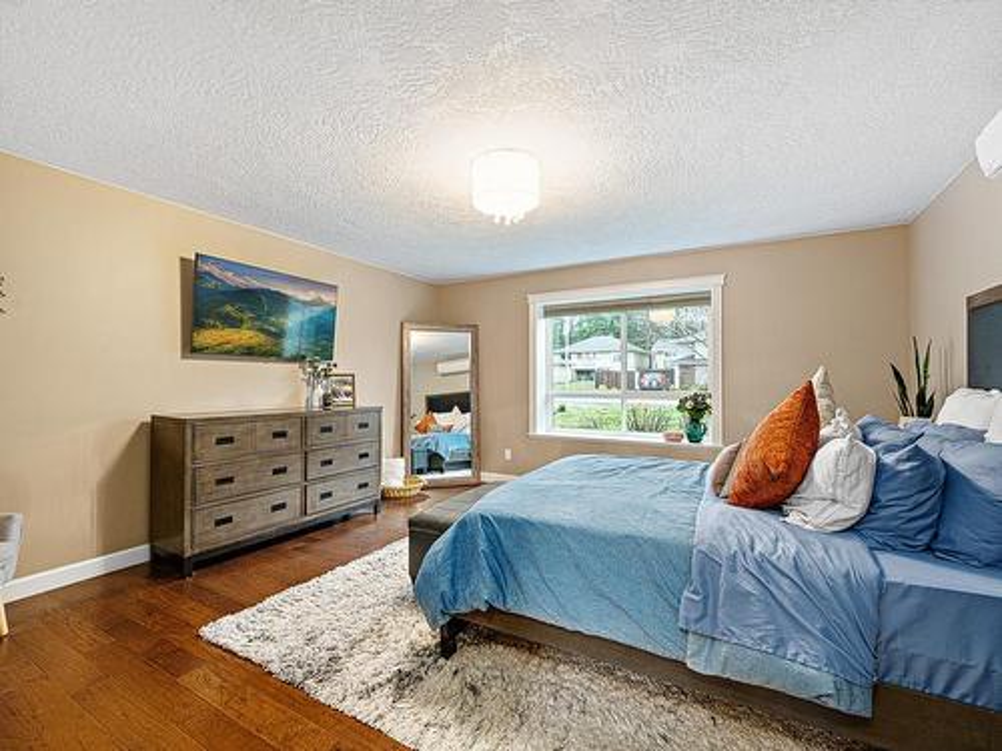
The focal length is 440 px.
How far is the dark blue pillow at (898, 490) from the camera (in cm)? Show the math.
Edges: (898, 443), (898, 551)
Actual span ≈ 35.0 cm
Span in pixels = 551 - 443 = 108 px
Distance from the camera = focal length · actual span / span in pixels = 440 · 35.0 / 108 = 142.6 cm
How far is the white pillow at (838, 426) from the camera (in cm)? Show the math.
Edges: (819, 436), (861, 436)
Actual span ≈ 18.4 cm
Span in pixels = 861 - 819 = 42 px
Distance from the camera = focal length · actual span / span in pixels = 440 · 18.4 / 42 = 192.8 cm
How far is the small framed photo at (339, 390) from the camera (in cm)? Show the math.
Edges: (339, 372), (339, 408)
Actual span ≈ 33.7 cm
Span in pixels = 408 - 372 = 36 px
Distance from the camera = focal length · actual span / span in pixels = 440 · 33.7 / 36 = 411.9 cm
